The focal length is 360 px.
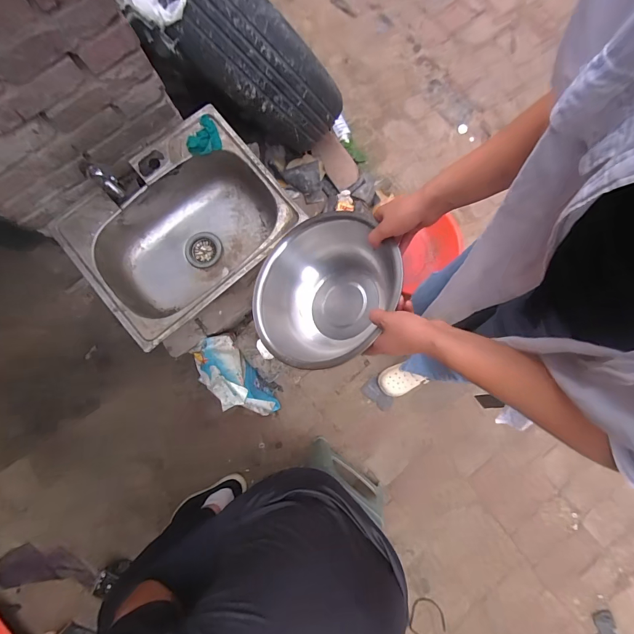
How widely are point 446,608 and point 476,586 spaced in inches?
5.03

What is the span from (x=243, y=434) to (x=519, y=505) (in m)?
1.03

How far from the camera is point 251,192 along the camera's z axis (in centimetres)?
107.0

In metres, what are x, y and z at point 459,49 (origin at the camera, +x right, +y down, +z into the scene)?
(0.588, -1.104, 1.479)

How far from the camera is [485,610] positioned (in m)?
1.23

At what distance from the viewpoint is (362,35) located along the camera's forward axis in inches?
59.49

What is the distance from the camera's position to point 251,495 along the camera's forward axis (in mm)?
813

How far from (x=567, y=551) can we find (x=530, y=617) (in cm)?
25.6

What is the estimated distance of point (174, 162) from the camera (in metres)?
0.92

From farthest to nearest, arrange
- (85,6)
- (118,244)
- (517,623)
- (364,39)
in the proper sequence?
(364,39) > (517,623) > (118,244) > (85,6)

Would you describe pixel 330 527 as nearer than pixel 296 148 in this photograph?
Yes

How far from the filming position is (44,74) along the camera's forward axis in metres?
0.66

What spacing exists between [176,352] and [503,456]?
1199mm

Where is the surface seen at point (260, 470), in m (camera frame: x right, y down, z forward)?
(-0.203, 0.546, 1.275)

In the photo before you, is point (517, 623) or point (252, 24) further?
point (517, 623)

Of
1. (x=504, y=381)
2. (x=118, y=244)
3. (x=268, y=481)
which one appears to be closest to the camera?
(x=504, y=381)

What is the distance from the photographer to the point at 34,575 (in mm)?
1225

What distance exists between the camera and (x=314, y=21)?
150.5 centimetres

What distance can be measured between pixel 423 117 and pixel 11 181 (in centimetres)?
139.9

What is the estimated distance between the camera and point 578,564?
124.0 centimetres

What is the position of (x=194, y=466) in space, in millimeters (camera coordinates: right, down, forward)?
(-443, 540, 1291)

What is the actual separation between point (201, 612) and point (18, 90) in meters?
0.95

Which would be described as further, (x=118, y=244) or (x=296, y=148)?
(x=296, y=148)
